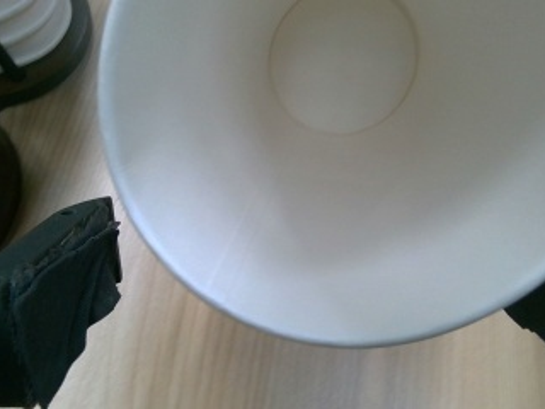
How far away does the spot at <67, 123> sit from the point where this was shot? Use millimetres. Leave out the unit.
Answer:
189
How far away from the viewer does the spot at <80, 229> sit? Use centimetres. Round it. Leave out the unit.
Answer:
7
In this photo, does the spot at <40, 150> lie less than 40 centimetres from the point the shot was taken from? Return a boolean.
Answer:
True
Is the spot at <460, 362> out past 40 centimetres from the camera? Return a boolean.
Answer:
False
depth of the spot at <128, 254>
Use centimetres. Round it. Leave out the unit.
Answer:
18
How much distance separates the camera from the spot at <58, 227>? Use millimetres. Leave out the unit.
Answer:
73
